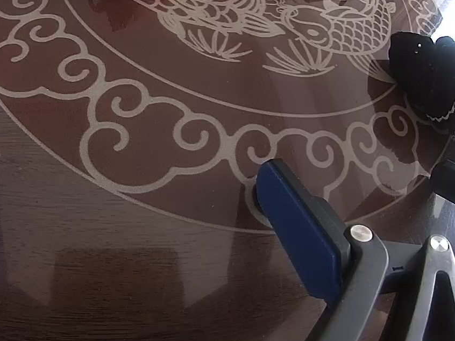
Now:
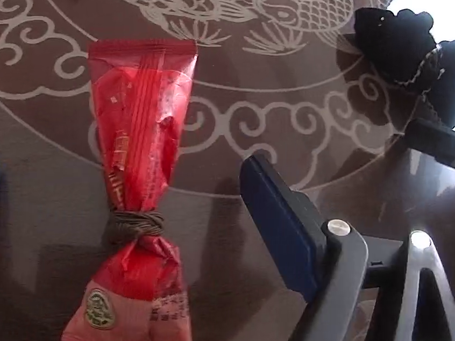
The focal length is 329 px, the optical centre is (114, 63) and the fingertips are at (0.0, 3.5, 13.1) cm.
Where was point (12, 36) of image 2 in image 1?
[21, 32]
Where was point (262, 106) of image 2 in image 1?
[276, 132]
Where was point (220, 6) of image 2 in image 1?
[245, 18]
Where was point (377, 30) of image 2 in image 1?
[412, 58]
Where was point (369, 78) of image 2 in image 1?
[400, 111]
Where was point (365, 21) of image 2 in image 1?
[401, 47]
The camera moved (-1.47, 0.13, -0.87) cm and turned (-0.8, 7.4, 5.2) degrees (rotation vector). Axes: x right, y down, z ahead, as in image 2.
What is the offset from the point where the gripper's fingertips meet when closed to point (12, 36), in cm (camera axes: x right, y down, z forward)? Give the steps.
Match in image 1: (21, 32)
Lens distortion: small
Corrected for the turn = (21, 32) rotated by (0.8, -7.4, -5.2) degrees = (-30, 37)
Shift in x = -30 − 12 = -42 px
Pixels from centre = -30 − 114 = -144 px
Depth = (focal length × move right − pixels from centre × move ahead) / shift = (329 × (-1.47) − (-144) × (-0.87)) / (-42) = (-483.63 − 125.28) / (-42) = -608.91 / (-42) = 14.5 cm
Right of the camera ≈ -4.7 cm
Down from the camera ≈ -1.3 cm
From the fingertips = (right, down, depth) − fingertips = (-4.7, -1.3, 14.5) − (0.0, 3.5, 13.1) = (-4.7, -4.8, 1.4) cm
If I closed now, would that point be between the fingertips? no
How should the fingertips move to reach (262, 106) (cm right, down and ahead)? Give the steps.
Match in image 1: (276, 132)
Lens distortion: too large to triangulate
Depth ≈ 13.6 cm
Right of the camera ≈ 6.6 cm
Down from the camera ≈ 1.9 cm
From the fingertips = (right, down, depth) − fingertips = (6.6, 1.9, 13.6) − (0.0, 3.5, 13.1) = (6.6, -1.6, 0.5) cm
If I closed now, would that point be between the fingertips? no
